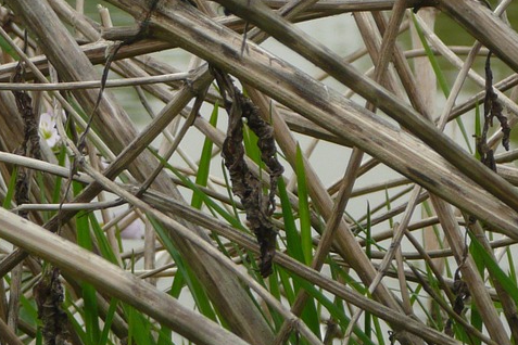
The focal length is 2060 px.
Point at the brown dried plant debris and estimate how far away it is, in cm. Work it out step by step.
Position in the image: (249, 173)
Opposite edges: (226, 74), (270, 275)
Apparent size = √((270 - 226)² + (275 - 74)²) = 206 px
Real size ≈ 11.0 cm
Distance from the camera = focal length · real size / apparent size = 2060 · 11.0 / 206 = 110.0 cm
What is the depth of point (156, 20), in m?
1.06
